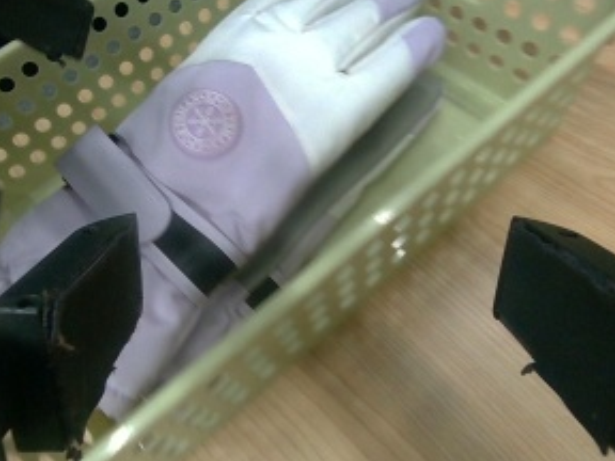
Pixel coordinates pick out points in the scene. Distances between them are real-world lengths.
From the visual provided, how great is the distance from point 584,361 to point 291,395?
146 millimetres

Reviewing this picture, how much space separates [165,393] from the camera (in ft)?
0.426

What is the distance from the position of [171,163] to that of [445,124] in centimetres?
15.3

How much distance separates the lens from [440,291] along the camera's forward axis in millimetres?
219

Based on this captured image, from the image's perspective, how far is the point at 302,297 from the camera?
142 mm

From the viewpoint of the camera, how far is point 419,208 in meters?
0.176

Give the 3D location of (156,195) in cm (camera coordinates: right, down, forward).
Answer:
(-6.0, -1.4, 18.0)

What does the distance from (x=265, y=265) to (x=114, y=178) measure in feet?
0.246

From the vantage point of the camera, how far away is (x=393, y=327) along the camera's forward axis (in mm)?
214

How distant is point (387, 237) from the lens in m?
0.174

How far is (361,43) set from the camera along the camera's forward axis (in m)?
0.206

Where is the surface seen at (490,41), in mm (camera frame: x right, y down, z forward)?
(94, -98, 246)

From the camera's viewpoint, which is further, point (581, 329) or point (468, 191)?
point (468, 191)

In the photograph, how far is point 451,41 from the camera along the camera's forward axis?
263 mm

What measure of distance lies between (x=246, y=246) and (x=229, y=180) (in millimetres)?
29

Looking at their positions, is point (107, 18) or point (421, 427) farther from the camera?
point (107, 18)

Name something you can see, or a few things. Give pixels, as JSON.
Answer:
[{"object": "pale green plastic basket", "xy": [419, 244]}]

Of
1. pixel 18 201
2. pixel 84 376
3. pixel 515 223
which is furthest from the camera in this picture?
pixel 18 201
